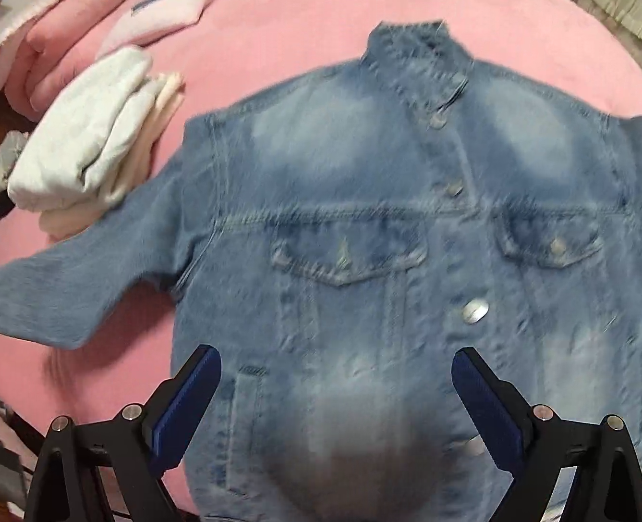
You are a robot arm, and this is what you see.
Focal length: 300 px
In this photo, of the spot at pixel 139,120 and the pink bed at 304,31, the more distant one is the pink bed at 304,31.
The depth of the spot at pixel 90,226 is 14.6 inches.
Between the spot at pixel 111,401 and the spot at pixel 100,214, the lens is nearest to the spot at pixel 111,401.
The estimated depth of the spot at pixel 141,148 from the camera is 15.5 inches.
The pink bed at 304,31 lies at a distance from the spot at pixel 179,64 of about 12.6 inches.
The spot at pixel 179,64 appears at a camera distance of 21.1 inches.
